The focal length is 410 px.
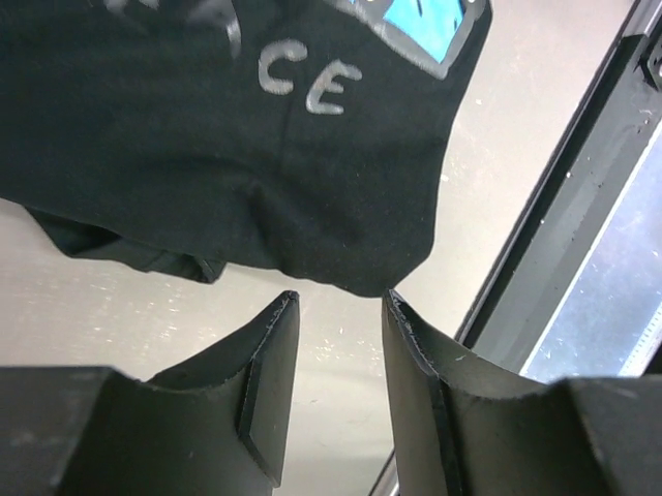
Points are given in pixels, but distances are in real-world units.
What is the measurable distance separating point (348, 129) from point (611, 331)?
60.7 cm

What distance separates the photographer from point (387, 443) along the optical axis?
0.40 meters

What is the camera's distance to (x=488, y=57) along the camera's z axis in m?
0.29

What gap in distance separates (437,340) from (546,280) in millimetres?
409

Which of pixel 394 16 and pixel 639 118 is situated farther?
pixel 639 118

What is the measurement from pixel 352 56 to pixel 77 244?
6.19 inches

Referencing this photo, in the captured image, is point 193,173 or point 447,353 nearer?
point 447,353

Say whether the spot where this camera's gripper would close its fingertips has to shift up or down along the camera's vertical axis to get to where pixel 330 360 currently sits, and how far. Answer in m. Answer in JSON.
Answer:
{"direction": "down", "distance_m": 0.068}

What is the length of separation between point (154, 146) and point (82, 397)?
14.8cm

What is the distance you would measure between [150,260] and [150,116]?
8.5cm

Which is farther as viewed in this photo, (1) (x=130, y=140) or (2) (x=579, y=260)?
(2) (x=579, y=260)

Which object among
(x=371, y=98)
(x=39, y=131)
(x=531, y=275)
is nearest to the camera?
(x=39, y=131)

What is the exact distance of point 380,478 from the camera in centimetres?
41.9

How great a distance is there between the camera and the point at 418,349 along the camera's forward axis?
9.0cm

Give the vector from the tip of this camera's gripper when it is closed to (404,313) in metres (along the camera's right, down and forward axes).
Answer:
(0.019, 0.000, -0.031)

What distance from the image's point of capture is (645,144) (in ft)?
1.51

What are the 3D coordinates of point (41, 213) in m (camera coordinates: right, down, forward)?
(-0.133, -0.016, 0.180)

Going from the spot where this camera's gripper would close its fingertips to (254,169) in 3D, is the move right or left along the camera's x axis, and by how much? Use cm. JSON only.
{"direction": "left", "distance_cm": 3.8}

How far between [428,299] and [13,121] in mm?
305

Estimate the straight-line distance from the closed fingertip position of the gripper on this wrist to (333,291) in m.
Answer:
0.14

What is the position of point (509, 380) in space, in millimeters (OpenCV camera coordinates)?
(30, 23, 69)

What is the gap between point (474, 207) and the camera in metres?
0.35

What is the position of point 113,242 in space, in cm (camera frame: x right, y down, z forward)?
(-10.8, -0.3, 19.5)

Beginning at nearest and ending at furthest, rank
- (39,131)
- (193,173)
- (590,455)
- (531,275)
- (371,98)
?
(590,455) < (39,131) < (193,173) < (371,98) < (531,275)

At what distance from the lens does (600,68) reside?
1.235 feet

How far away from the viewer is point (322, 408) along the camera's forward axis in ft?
1.09

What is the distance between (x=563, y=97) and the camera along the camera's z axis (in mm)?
360
